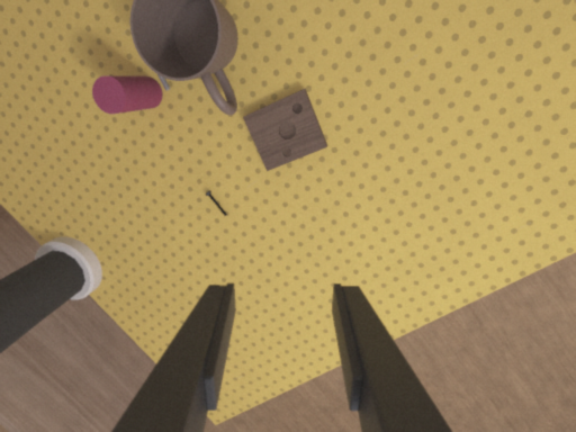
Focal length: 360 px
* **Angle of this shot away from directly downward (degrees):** 23°
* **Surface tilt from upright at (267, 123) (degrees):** 90°
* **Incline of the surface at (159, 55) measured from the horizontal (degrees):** 84°
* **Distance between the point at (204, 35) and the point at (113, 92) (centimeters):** 10.7 cm
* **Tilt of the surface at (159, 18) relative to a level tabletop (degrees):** 83°
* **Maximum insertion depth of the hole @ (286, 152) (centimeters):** 0.4 cm
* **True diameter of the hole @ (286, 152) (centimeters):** 1.0 cm
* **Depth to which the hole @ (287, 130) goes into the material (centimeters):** 0.5 cm
